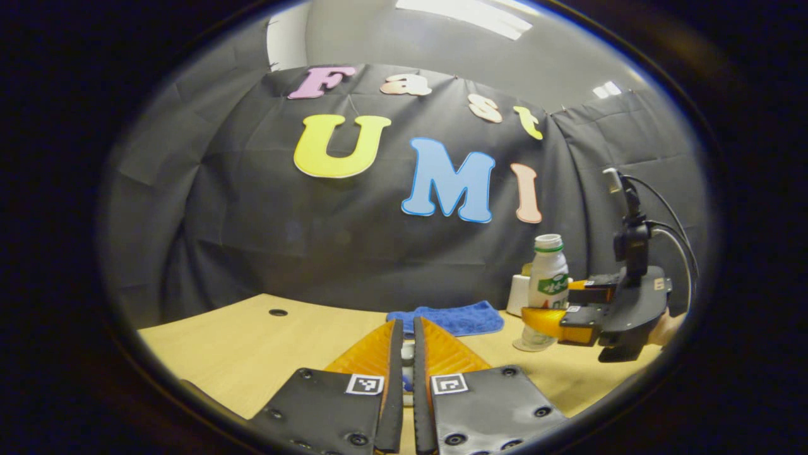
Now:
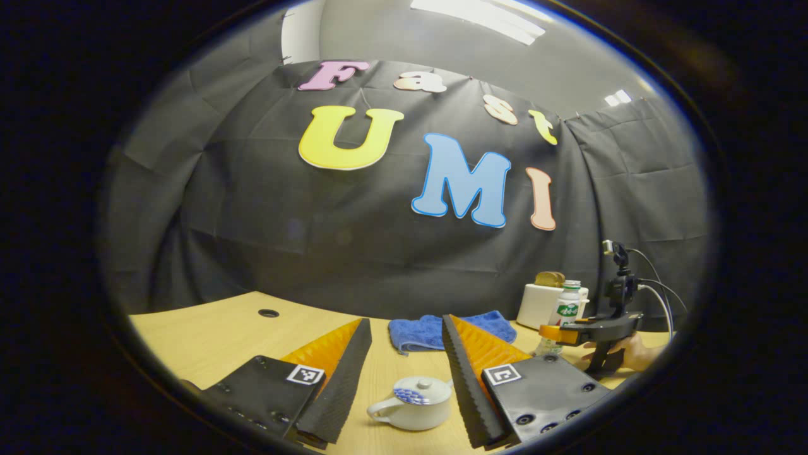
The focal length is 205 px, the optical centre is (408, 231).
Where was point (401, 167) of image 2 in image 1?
[390, 171]
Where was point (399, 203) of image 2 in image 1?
[390, 205]
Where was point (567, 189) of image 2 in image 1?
[553, 182]
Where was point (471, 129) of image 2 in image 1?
[457, 130]
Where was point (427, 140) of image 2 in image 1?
[414, 145]
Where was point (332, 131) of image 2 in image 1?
[324, 140]
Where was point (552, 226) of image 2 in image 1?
[538, 219]
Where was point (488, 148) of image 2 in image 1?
[472, 148]
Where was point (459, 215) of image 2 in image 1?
[447, 213]
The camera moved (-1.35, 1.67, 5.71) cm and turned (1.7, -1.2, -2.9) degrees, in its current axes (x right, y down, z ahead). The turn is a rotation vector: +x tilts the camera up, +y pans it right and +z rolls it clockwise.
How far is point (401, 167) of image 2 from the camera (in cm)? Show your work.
Match in image 1: (390, 171)
Lens distortion: too large to triangulate
Estimated depth: about 61.7 cm
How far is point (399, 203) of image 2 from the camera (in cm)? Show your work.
Match in image 1: (390, 205)
Lens distortion: small
Without the rotation = (390, 205) rotated by (-1.7, 1.2, 2.9) degrees = (396, 210)
Parallax in y = 210 - 203 = 7 px, too small to triangulate
Estimated depth: about 60.9 cm
